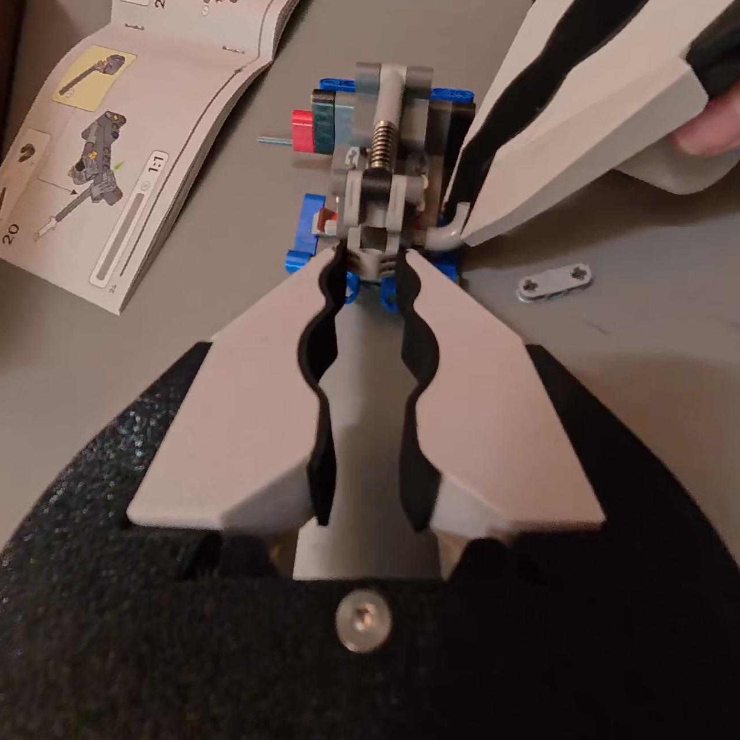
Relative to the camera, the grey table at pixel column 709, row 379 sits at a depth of 14.4 centimetres.
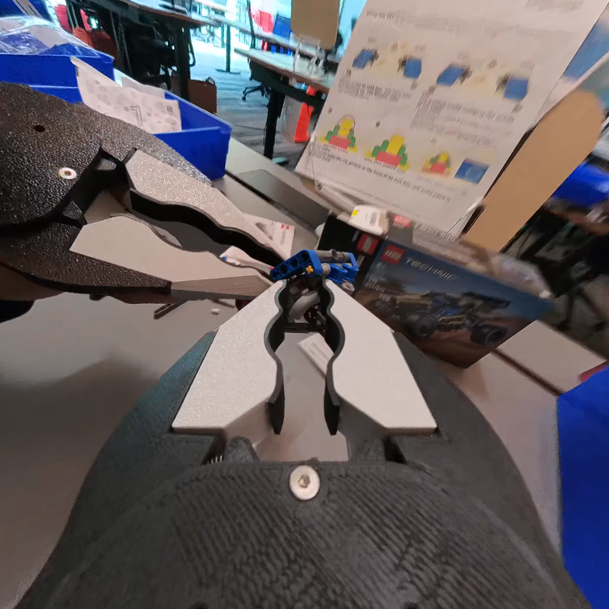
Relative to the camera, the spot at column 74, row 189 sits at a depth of 11.3 centimetres.
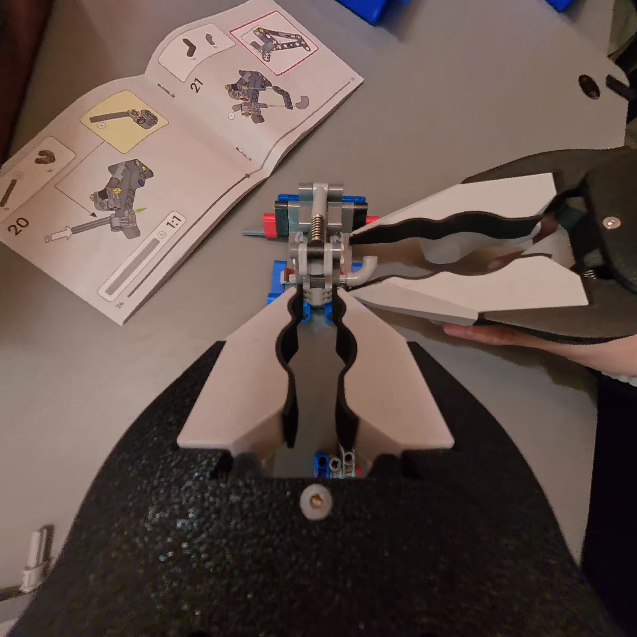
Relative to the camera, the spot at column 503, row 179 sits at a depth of 13.8 centimetres.
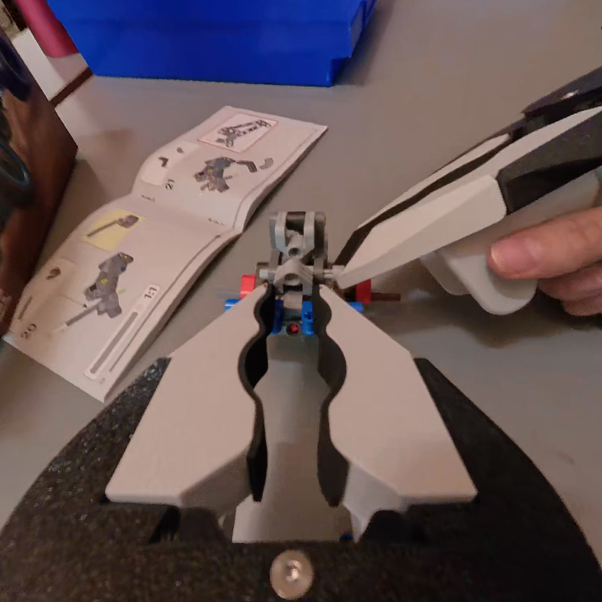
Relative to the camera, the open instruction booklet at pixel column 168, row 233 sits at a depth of 24.2 centimetres.
